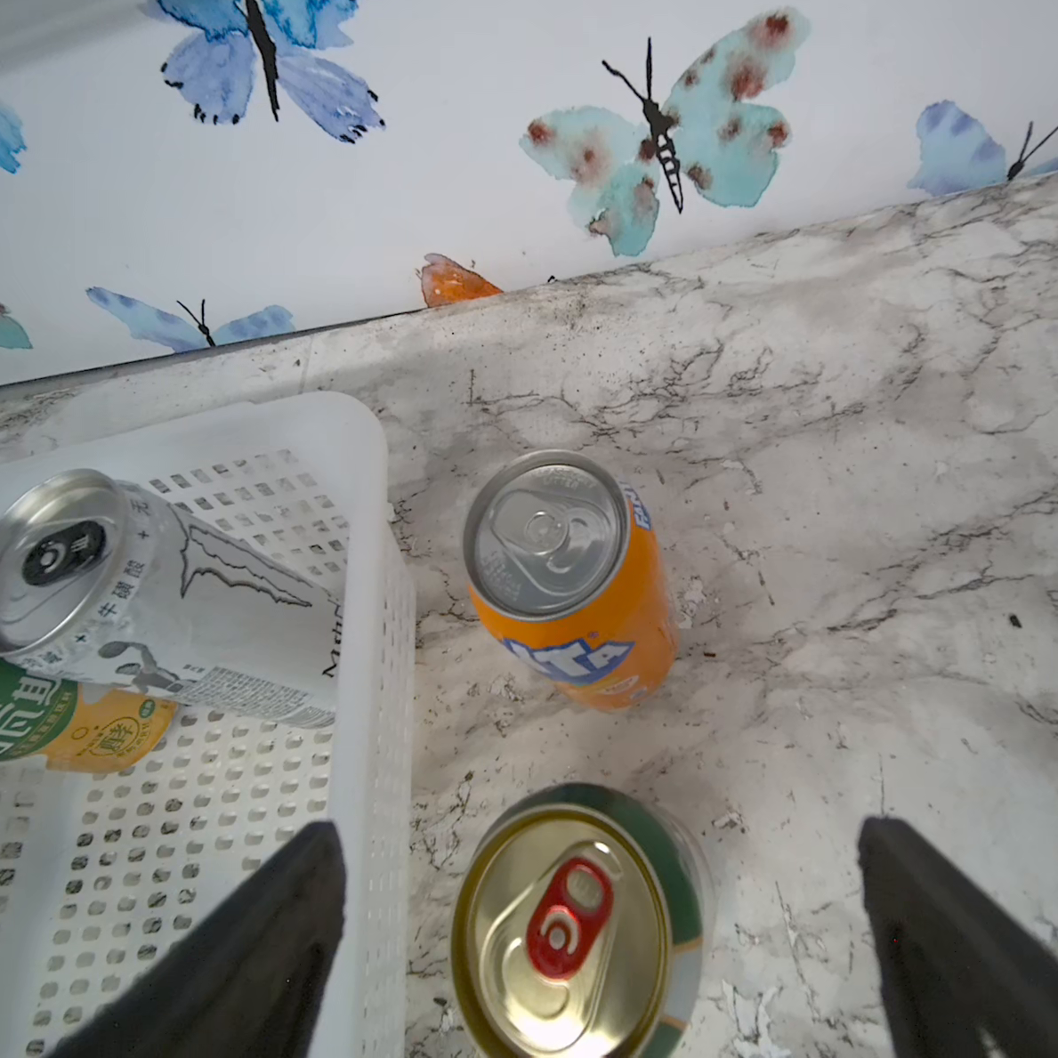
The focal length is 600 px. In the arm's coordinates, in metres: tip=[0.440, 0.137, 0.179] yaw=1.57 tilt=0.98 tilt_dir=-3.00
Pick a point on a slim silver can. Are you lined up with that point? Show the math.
Slim silver can: at (111, 593)
Spot straight below the gripper: (638, 865)
Offset right in the image ≈ -0.142 m
Offset up in the image ≈ 0.061 m
Image right, in the arm's axes = (cos(yaw), sin(yaw)) = (cos(1.57), sin(1.57)) = (0.001, 1.000)
Image up, in the arm's axes = (-sin(yaw), cos(yaw)) = (-1.000, 0.001)
Move = offset right * image right + offset up * image up = -0.142 * (0.001, 1.000) + 0.061 * (-1.000, 0.001) = (-0.061, -0.142) m
Target = tip + move = (0.440, 0.137) + (-0.061, -0.142) = (0.379, -0.005) m
Length of the move = sqrt((-0.061)^2 + (-0.142)^2) = 0.155 m
Lined up (within 0.02 m)? 0.155 >= 0.02, so no
